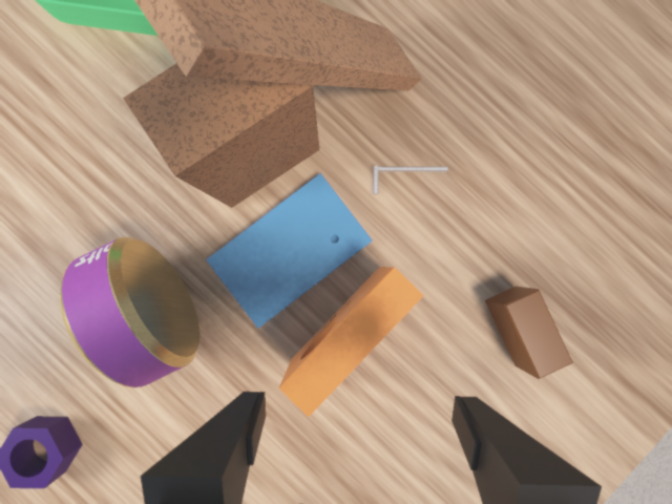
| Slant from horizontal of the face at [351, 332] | 0 degrees |
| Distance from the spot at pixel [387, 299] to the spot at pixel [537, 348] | 108 mm |
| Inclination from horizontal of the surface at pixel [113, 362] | 33 degrees |
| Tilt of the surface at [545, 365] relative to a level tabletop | 0 degrees |
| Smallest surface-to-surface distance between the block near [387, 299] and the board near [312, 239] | 18 mm |
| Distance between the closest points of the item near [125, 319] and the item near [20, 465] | 79 mm |
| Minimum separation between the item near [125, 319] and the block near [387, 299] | 56 mm |
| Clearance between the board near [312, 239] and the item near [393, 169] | 21 mm |
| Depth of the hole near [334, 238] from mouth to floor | 4 mm |
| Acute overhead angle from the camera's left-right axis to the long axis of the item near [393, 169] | 0 degrees |
